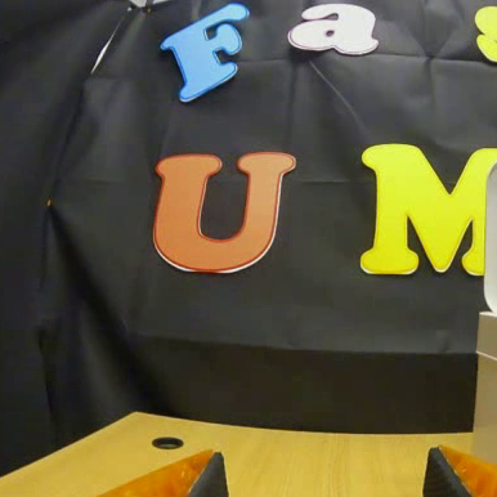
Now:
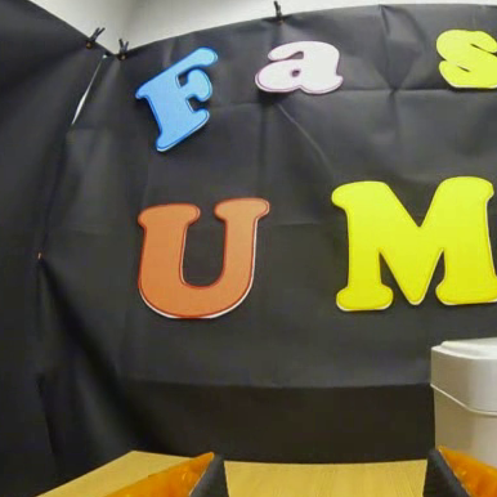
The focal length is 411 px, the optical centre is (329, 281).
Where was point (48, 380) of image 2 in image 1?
[50, 335]
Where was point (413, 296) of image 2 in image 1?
[439, 264]
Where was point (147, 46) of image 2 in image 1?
[174, 1]
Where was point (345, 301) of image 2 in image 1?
[369, 264]
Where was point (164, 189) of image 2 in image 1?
[185, 140]
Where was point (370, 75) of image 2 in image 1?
[406, 41]
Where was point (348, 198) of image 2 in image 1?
[378, 160]
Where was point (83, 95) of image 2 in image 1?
[104, 46]
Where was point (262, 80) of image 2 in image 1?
[294, 37]
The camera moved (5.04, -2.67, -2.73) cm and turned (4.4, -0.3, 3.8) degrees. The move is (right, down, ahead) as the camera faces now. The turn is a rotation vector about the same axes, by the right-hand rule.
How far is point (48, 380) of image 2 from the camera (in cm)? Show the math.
In image 1: (50, 335)
Lens distortion: too large to triangulate
Estimated depth ≈ 75.6 cm
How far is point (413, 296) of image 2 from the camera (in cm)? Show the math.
In image 1: (439, 264)
Lens distortion: small
Without the rotation = (439, 264) rotated by (-4.4, 0.3, -3.8) degrees = (441, 288)
Disparity in x = 441 − 413 = 28 px
Pixels from centre = 441 − 329 = 112 px
Depth = (focal length × move right − pixels from centre × move ahead) / disparity = (411 × 5.04 − 112 × (-2.73)) / 28 = (2071.44 − (-305.76)) / 28 = 2377.2 / 28 = 84.9 cm
